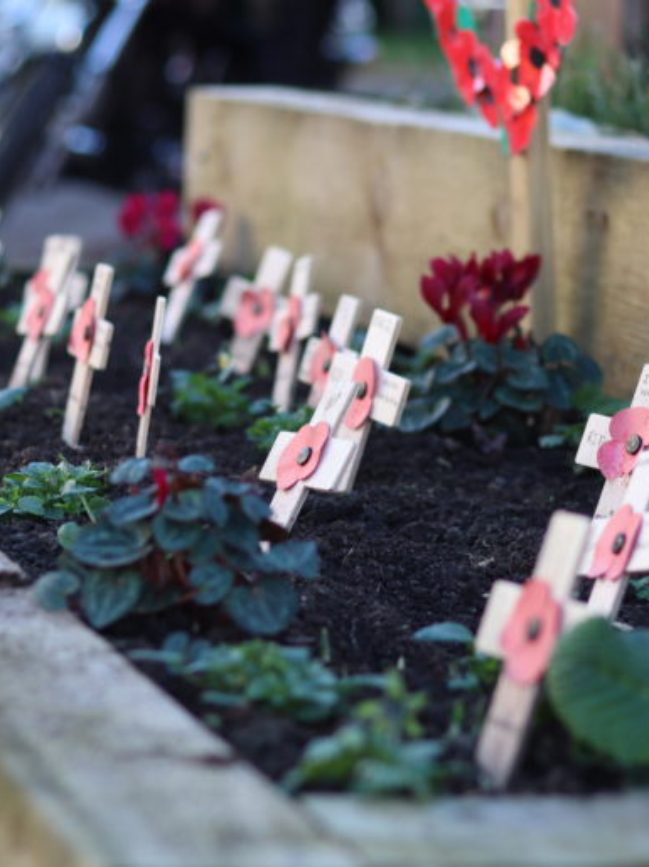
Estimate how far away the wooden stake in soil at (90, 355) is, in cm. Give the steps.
Edges: (104, 263), (71, 448)
Real size ≈ 30.8 cm
Apparent size = √((104 − 71)² + (448 − 263)²) = 188 px
Focal length ≈ 1820 px
Distance from the camera = focal length × real size / apparent size = 1820 × 30.8 / 188 = 298.2 cm
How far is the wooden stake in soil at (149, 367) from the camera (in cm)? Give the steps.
Edges: (162, 296), (137, 457)
Real size ≈ 22.3 cm
Apparent size = √((162 − 137)² + (457 − 296)²) = 163 px
Distance from the camera = focal length × real size / apparent size = 1820 × 22.3 / 163 = 249.0 cm
